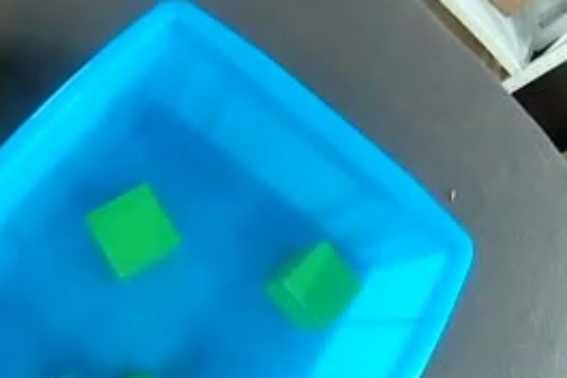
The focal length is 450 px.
> The green cube at <135, 235> width (m)? Tell me briefly.
0.029 m, roughly.
> How far back from the lens is the green cube at <135, 235> (m)? Tell me briefly.
Around 0.173 m.
